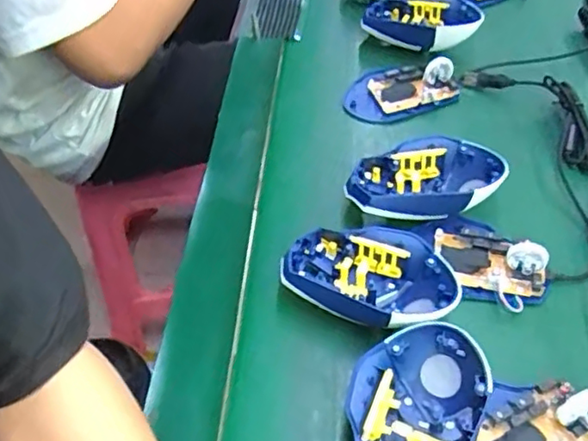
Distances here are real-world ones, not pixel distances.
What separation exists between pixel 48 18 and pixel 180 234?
2.888 feet

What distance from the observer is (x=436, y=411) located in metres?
0.375

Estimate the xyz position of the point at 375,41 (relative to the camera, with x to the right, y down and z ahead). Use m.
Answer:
(0.087, -0.190, 0.639)

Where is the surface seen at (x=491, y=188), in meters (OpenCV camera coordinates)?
(0.149, -0.025, 0.457)

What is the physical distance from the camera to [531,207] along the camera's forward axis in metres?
0.485

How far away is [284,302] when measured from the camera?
439 mm

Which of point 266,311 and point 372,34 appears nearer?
point 266,311

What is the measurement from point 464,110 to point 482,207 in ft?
0.470

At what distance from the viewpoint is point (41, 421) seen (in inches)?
11.71

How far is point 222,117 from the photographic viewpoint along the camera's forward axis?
0.561 meters

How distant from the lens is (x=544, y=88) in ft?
1.789

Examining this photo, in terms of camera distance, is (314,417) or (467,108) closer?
(314,417)

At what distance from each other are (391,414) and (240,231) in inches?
7.32

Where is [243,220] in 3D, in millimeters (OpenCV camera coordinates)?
(-41, 0, 487)

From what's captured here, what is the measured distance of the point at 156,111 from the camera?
838 mm

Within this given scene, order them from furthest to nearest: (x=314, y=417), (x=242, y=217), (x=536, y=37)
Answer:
(x=536, y=37) → (x=242, y=217) → (x=314, y=417)

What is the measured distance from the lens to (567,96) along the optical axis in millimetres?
537

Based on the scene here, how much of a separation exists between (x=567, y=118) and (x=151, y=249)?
106.7 centimetres

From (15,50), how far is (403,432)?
542mm

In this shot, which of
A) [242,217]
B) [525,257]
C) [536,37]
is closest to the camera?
[525,257]

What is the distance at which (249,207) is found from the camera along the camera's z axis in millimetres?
497

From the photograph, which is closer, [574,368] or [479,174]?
[574,368]

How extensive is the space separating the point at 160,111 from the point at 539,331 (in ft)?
1.947
